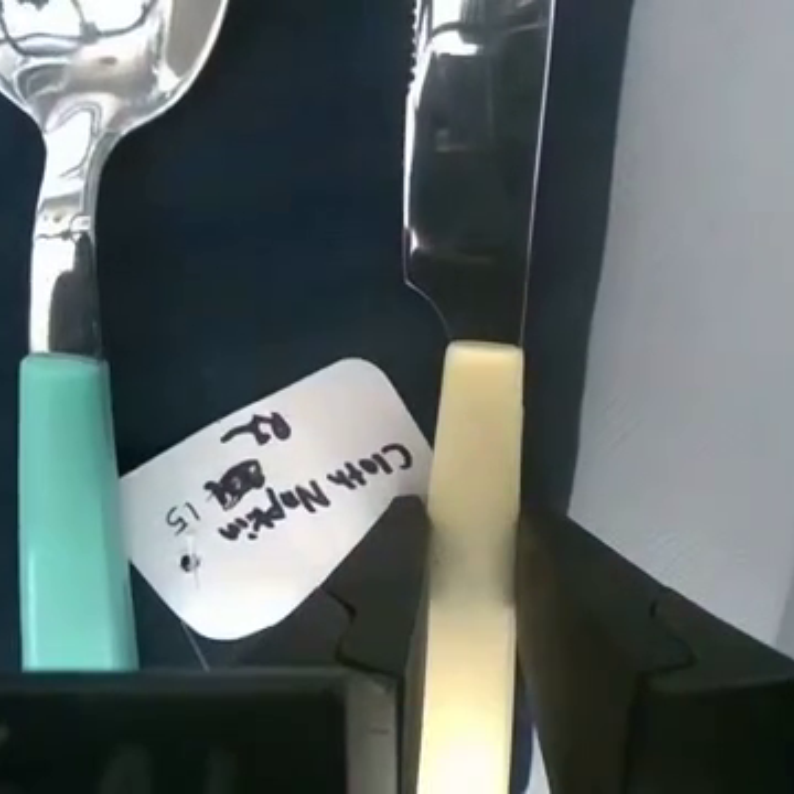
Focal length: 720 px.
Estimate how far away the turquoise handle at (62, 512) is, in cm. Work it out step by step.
Real size ≈ 1.2 cm
Edges: (21, 514), (118, 510)
Size in the image = sqrt((118 - 21)^2 + (514 - 510)^2) = 97 px
Depth = focal length * real size / size in the image = 720 * 1.2 / 97 = 8.9 cm
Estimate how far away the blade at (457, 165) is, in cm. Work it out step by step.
Real size ≈ 1.6 cm
Edges: (405, 161), (534, 172)
Size in the image = sqrt((534 - 405)^2 + (172 - 161)^2) = 129 px
Depth = focal length * real size / size in the image = 720 * 1.6 / 129 = 8.9 cm
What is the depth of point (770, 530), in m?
0.115
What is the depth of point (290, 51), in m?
0.080
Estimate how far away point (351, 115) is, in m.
0.083
